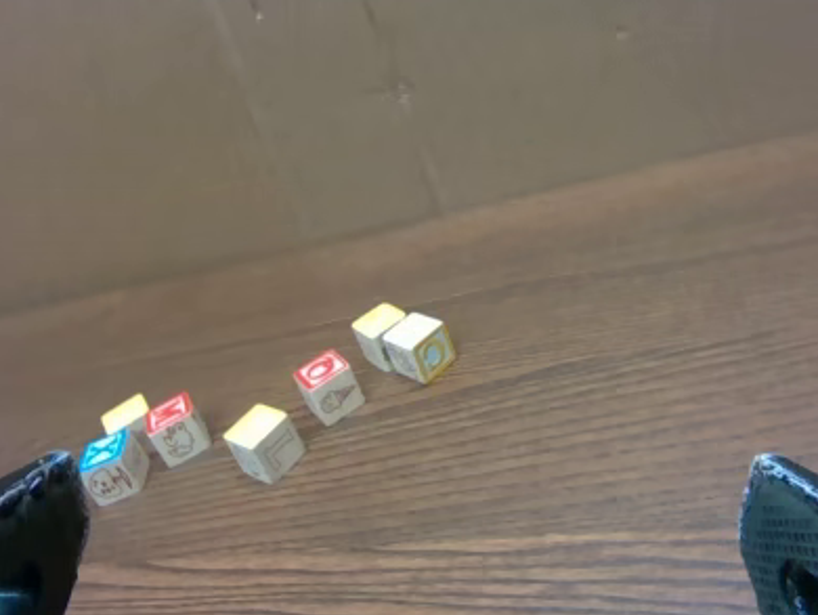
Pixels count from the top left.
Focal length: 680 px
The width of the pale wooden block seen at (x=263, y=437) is 3.8 cm.
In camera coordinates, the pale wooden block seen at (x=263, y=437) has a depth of 39.0 cm.
